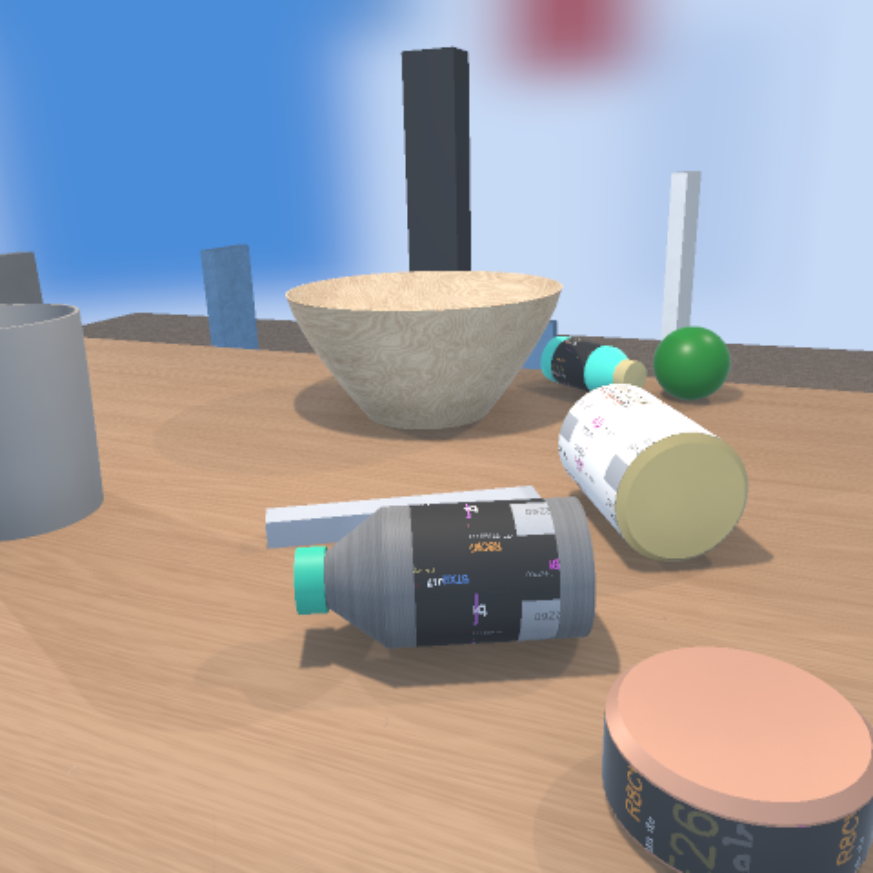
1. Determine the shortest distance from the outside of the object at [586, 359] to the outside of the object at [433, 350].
0.052 m
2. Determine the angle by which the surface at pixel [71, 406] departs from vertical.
2 deg
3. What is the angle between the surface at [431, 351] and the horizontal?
63 deg
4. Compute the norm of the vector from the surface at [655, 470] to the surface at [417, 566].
0.149 m
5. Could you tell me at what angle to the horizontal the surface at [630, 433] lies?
35 deg
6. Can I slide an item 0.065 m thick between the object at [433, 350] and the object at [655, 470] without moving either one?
Yes
